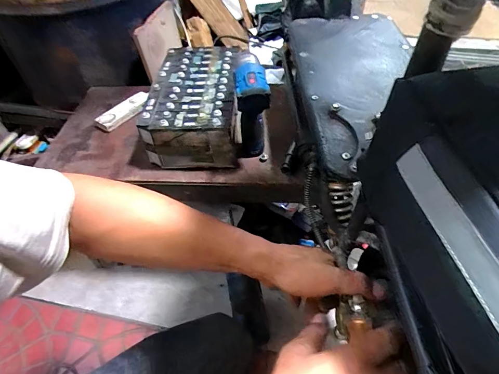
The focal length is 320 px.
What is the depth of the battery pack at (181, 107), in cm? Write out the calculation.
Endpoints: (187, 47), (187, 168)
Actual size ≈ 26.5 cm
Size in the image = 168 − 47 = 121 px
Distance = focal length × actual size ÷ size in the image = 320 × 26.5 ÷ 121 = 70.1 cm
